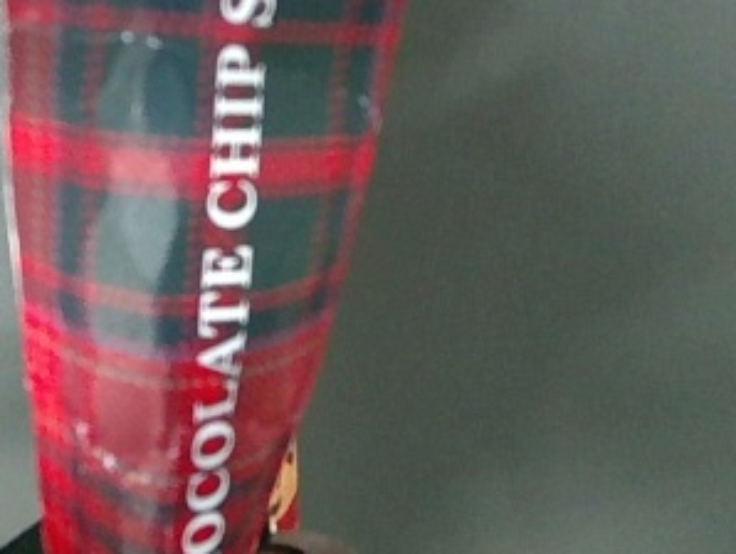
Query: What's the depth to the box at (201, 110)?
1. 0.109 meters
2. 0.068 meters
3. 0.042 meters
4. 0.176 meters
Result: 2
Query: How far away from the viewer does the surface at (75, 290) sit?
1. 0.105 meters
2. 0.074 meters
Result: 2
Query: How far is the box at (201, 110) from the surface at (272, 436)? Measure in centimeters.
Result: 3.0 centimeters
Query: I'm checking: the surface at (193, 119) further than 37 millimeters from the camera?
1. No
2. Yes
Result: 2
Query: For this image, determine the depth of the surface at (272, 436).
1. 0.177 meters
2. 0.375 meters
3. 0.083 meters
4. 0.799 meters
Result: 3
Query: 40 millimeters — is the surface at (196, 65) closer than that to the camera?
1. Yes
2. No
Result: 2
